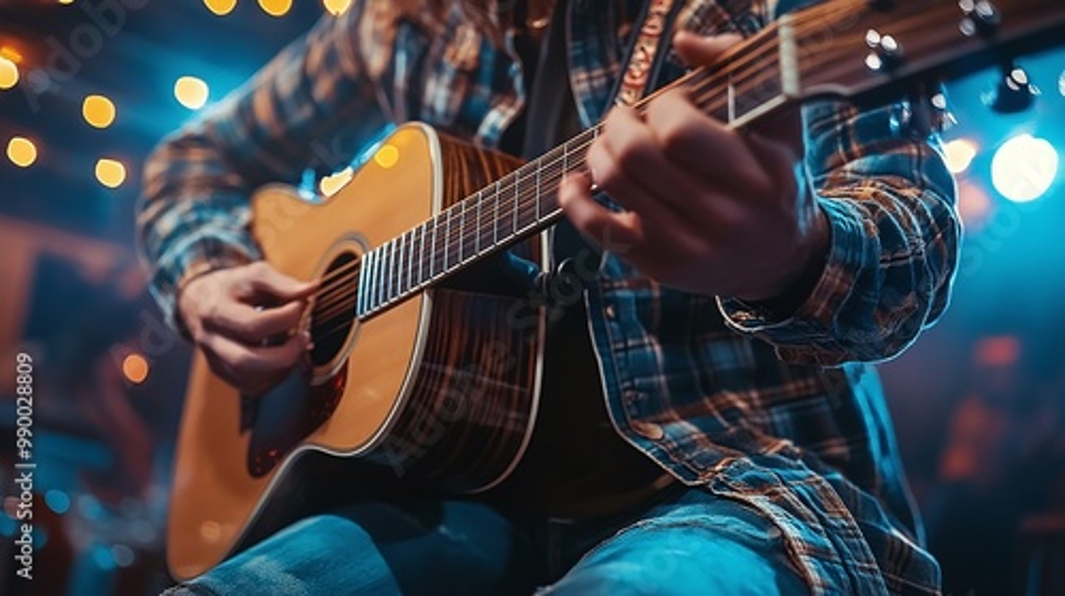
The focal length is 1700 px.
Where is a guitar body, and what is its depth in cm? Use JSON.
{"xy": [358, 371], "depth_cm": 144.0}
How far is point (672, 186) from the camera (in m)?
1.041
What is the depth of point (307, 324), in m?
1.564
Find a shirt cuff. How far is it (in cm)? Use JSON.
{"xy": [823, 301], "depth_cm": 113.8}
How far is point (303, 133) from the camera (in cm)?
189.3
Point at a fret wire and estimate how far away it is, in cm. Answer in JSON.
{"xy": [405, 265], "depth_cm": 139.5}
